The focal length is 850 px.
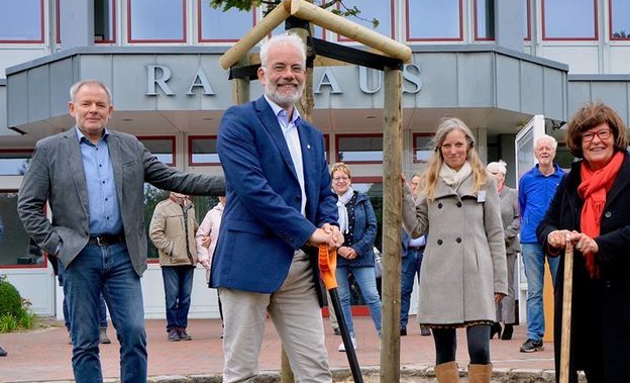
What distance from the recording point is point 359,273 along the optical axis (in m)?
9.43

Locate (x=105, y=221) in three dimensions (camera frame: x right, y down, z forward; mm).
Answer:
(-1260, 184, 5221)

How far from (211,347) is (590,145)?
22.2 feet

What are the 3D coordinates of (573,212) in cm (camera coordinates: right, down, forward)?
(139, 11, 452)

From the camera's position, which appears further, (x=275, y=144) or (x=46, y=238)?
(x=46, y=238)

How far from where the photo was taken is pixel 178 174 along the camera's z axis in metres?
5.41

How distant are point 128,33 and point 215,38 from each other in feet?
5.77

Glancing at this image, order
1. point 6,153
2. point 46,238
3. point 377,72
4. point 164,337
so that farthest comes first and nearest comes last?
point 6,153 > point 377,72 > point 164,337 > point 46,238

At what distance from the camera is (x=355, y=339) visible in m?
10.7

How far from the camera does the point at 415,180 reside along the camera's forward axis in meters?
7.79

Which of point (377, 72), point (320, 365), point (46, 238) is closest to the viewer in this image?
point (320, 365)

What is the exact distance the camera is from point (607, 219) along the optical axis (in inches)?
169

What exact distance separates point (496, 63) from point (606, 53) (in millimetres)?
5193

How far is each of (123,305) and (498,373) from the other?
11.2 feet

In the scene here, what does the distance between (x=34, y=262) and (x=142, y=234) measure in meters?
12.7

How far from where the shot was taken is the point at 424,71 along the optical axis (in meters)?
14.1

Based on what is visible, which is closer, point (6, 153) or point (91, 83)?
point (91, 83)

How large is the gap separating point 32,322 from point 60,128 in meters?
3.65

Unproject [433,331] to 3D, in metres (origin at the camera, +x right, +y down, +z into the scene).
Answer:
(0.76, 0.90, 5.40)

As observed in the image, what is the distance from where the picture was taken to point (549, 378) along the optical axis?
7.03m

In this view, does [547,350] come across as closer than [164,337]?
Yes

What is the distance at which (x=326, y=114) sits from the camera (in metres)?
14.7

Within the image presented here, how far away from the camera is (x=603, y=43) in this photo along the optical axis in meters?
18.0
